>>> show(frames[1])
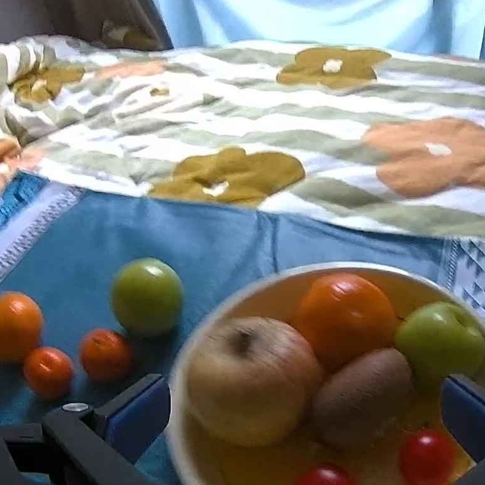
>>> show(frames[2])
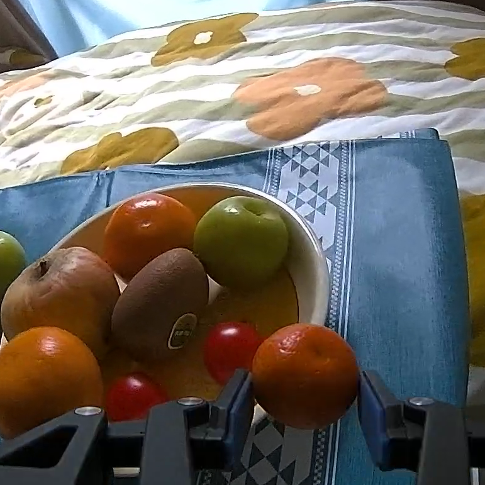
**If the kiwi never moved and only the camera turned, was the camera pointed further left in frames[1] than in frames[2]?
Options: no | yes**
yes

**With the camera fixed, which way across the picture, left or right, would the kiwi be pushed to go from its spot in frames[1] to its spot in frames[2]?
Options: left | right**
left

